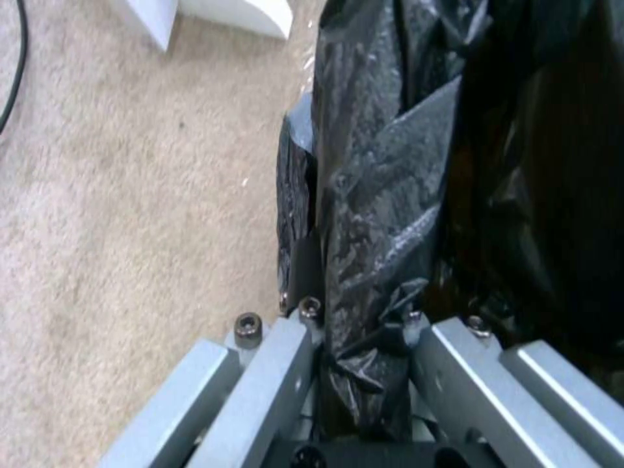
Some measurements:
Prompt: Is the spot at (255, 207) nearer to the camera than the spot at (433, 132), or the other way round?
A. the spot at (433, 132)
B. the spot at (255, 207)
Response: A

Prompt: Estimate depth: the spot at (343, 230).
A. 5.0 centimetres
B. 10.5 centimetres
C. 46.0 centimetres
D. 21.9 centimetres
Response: B

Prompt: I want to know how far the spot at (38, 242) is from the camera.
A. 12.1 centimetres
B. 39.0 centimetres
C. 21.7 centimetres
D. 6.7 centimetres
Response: B

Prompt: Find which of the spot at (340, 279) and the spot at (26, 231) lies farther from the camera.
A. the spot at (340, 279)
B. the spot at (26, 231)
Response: B

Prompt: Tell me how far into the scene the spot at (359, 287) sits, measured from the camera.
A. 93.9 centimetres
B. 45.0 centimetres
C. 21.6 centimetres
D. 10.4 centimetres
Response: D

